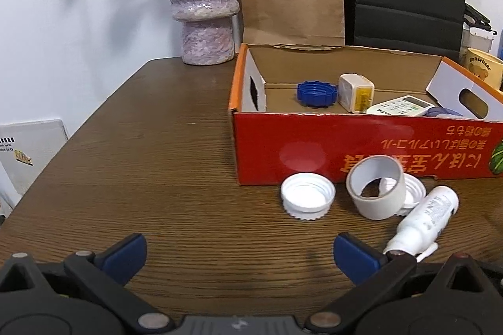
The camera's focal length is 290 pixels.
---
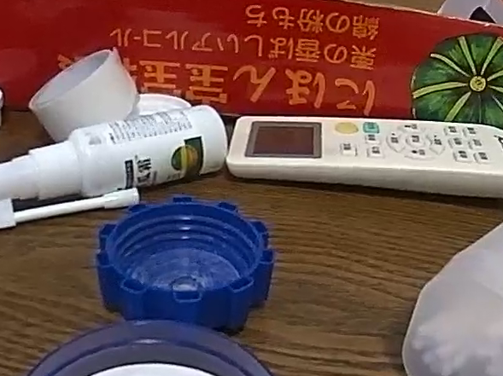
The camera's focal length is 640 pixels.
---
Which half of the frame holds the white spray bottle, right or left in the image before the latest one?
Right.
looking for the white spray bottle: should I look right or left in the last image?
Left.
